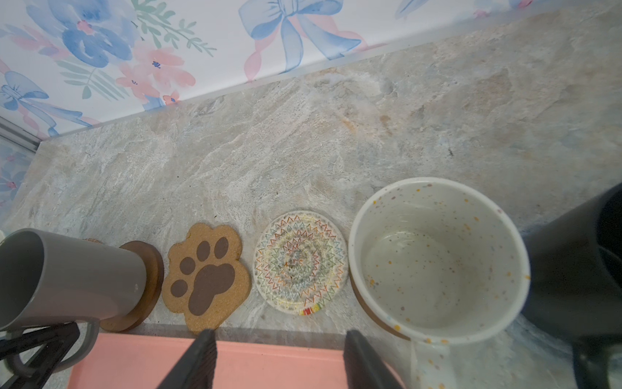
> What's the depth to the spot at x=538, y=78? I need it in meters.
About 0.298 meters.
> Is the distance from the camera to the spot at x=171, y=248 smaller than the distance from the camera to the spot at x=133, y=166? Write 1 for yes and 0 for no.
1
> Give me the range from the camera to the spot at x=525, y=216. I need it in meters.
About 0.248 meters.
> Determine whether the spot at x=135, y=168 or the spot at x=509, y=170 is closer to the camera.
The spot at x=509, y=170.
